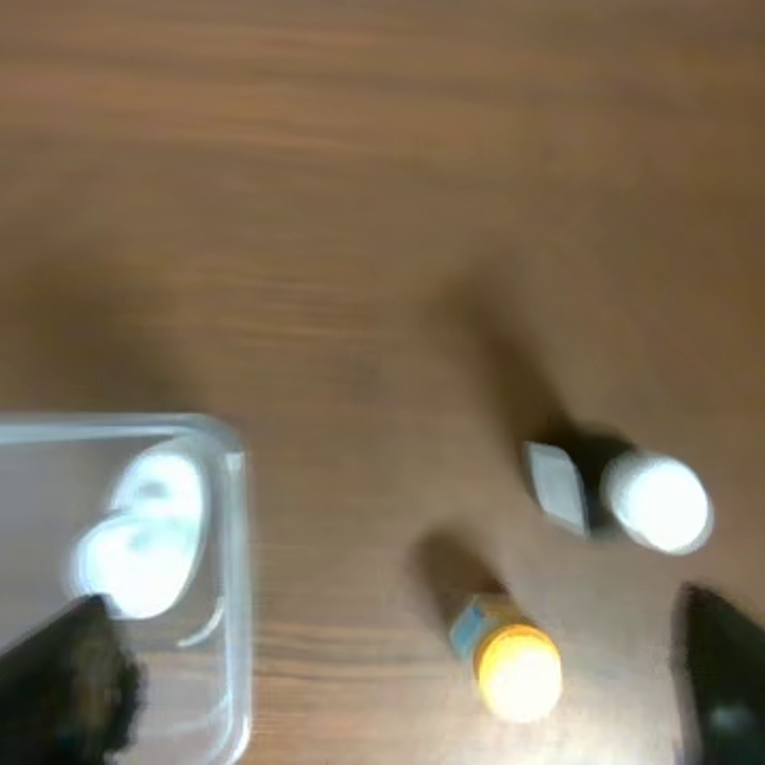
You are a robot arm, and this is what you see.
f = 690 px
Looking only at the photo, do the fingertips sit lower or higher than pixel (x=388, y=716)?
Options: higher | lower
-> higher
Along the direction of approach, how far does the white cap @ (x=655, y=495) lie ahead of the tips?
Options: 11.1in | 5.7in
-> 5.7in
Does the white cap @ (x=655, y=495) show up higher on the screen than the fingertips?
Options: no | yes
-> yes
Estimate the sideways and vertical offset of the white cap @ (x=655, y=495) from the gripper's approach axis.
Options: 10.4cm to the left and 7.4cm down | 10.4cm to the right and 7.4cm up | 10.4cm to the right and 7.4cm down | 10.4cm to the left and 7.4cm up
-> 10.4cm to the right and 7.4cm down
